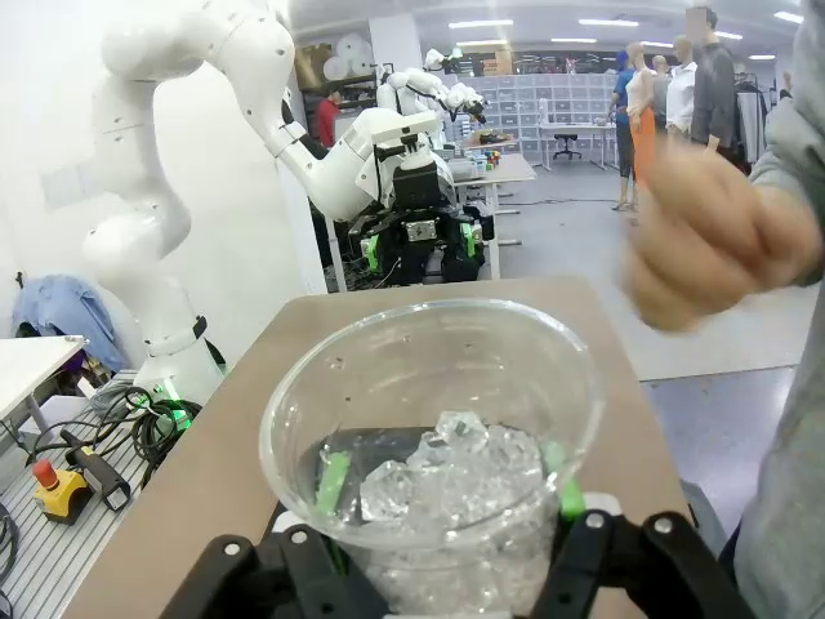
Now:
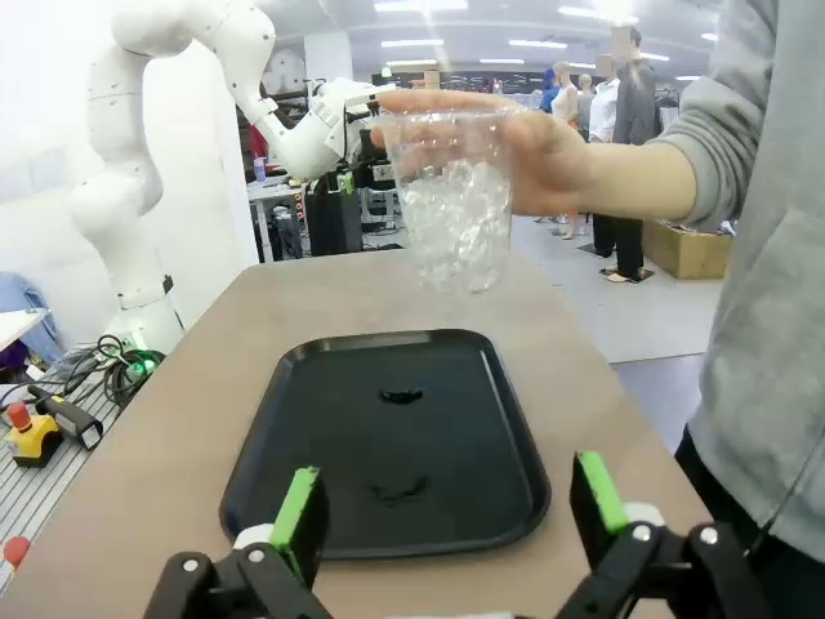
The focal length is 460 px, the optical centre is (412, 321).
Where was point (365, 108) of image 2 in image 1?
[399, 143]
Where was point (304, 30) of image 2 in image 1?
[368, 14]
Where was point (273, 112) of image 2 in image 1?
[300, 140]
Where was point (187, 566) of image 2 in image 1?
on the gripper
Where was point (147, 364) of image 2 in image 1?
[178, 415]
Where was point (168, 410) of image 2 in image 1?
[178, 507]
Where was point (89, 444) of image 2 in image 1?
[116, 505]
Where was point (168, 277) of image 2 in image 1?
[200, 319]
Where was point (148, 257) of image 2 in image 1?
[175, 300]
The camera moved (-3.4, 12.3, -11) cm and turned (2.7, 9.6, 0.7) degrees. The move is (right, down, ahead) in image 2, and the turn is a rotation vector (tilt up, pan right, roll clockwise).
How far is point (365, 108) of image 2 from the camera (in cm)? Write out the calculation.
In image 1: (399, 143)
Lens distortion: too large to triangulate
Depth by eye ≈ 59.8 cm
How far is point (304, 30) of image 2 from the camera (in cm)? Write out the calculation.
In image 1: (368, 14)
Lens distortion: too large to triangulate
Depth by eye ≈ 460.2 cm
